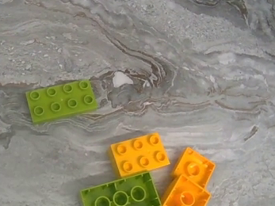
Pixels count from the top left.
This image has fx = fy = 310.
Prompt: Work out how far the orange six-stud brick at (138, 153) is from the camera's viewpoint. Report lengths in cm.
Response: 27.9

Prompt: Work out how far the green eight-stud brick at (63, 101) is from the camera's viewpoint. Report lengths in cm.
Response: 29.8

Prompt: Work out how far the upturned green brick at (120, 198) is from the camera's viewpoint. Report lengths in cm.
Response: 26.5

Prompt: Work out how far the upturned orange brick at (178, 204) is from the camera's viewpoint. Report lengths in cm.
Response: 26.9

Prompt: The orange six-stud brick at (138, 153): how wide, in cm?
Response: 2.9

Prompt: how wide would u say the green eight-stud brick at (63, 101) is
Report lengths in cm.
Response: 3.4

